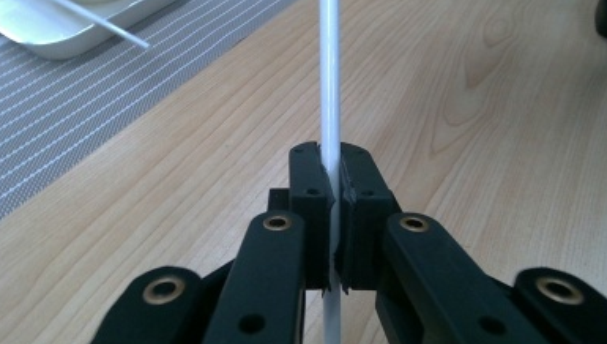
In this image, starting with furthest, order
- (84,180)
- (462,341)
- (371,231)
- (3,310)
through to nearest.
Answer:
(84,180)
(3,310)
(371,231)
(462,341)

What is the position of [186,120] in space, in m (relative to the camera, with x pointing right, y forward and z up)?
(-0.074, 0.219, 0.033)

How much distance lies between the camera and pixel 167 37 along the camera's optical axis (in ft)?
0.895

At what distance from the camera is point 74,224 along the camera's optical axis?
0.577ft

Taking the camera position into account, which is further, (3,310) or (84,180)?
(84,180)

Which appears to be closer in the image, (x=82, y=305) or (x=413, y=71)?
(x=82, y=305)

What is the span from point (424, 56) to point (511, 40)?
76 mm

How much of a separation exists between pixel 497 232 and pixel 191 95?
203 millimetres

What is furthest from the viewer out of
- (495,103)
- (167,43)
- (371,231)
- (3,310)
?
(167,43)

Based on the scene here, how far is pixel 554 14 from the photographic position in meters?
0.291

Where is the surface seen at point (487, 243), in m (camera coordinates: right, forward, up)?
(0.092, 0.170, -0.036)

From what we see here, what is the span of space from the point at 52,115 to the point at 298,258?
0.757 feet

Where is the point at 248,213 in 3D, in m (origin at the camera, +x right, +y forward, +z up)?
(-0.029, 0.180, -0.022)

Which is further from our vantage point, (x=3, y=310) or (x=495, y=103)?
(x=495, y=103)

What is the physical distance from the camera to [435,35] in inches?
10.78

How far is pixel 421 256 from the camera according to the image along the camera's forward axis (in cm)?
6.6

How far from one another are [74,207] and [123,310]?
0.517ft

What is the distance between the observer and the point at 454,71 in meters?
0.247

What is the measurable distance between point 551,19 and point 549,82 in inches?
3.45

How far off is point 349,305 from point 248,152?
103mm

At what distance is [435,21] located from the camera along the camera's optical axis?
28.6 centimetres

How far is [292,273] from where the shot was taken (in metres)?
0.062

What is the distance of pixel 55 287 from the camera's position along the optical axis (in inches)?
6.18
